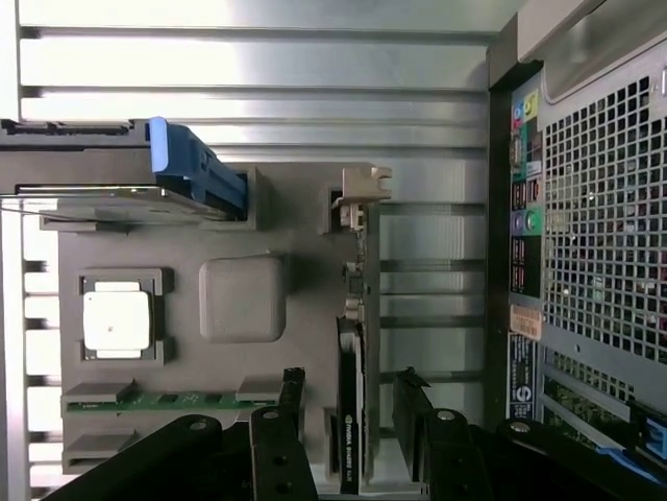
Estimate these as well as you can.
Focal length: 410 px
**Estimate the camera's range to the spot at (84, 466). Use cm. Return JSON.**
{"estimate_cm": 25.9}

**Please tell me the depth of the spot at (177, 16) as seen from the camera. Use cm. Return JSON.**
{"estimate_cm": 28.0}

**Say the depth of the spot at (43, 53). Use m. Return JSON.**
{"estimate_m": 0.281}

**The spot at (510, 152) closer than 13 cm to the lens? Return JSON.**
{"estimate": false}

